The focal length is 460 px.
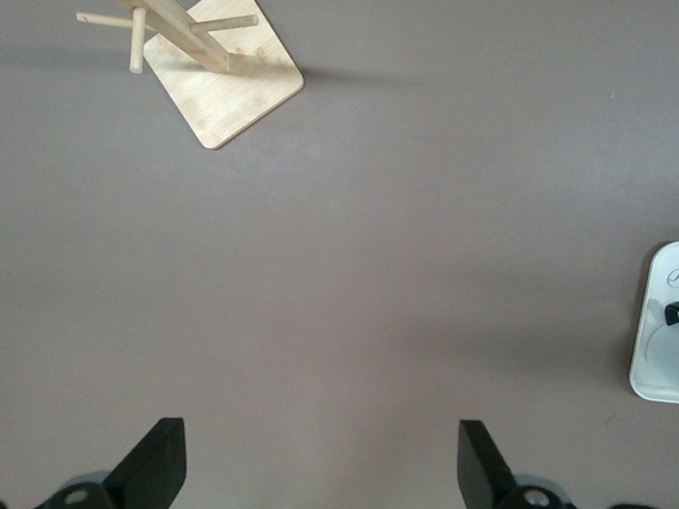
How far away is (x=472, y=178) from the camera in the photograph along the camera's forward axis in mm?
610

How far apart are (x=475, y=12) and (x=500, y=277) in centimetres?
34.1

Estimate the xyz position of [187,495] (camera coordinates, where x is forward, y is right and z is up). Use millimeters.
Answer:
(702, -235, -371)

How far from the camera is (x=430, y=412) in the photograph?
65.3 cm

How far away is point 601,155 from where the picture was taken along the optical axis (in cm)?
59.3

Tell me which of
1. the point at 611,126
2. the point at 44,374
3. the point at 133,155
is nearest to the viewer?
the point at 611,126

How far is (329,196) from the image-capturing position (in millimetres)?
629

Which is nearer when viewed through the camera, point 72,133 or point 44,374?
point 72,133

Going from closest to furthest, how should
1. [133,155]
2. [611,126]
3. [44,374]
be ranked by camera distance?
[611,126]
[133,155]
[44,374]

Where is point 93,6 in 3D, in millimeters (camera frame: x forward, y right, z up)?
(625, -324, 327)

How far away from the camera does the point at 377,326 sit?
644 mm

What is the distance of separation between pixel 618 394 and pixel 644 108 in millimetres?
385

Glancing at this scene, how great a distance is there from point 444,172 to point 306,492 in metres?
0.509

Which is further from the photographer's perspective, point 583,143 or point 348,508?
point 348,508

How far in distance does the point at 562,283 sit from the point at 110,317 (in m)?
0.640

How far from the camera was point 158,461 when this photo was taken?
13.0cm

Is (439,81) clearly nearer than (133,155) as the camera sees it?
Yes

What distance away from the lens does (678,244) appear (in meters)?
0.592

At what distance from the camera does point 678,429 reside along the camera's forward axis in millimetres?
626

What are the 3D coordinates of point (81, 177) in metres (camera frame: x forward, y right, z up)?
(0.655, -0.359, 0.107)

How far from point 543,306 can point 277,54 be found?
0.486 meters

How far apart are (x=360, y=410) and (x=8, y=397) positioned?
0.537 meters

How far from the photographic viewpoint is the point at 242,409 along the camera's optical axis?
677 millimetres
